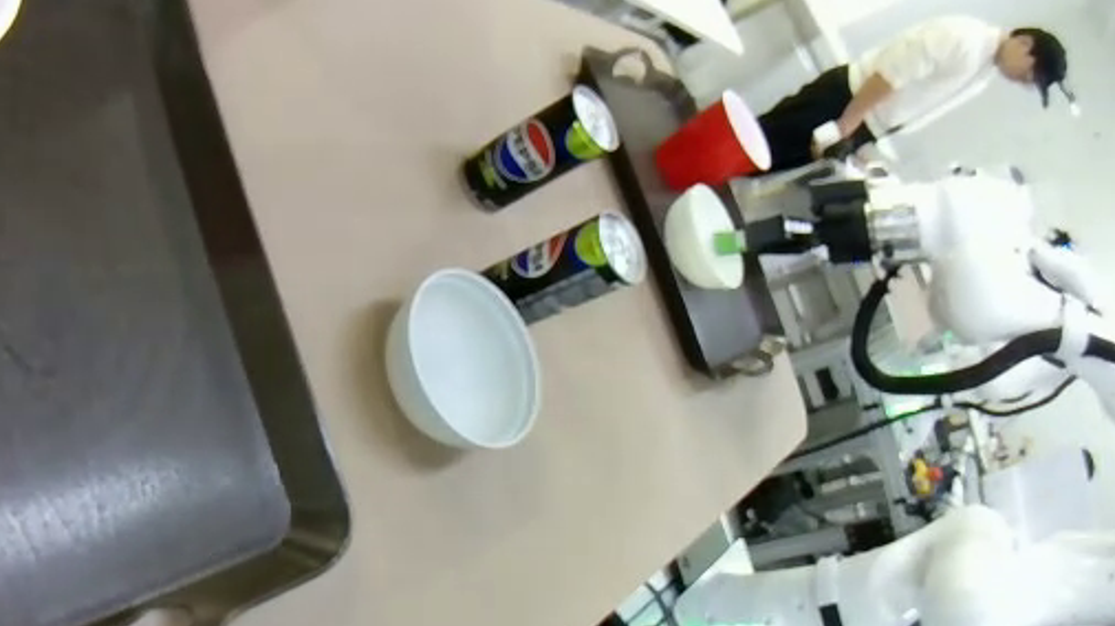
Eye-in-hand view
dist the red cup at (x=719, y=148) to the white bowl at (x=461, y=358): 51.0 cm
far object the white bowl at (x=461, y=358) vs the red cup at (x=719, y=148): the red cup
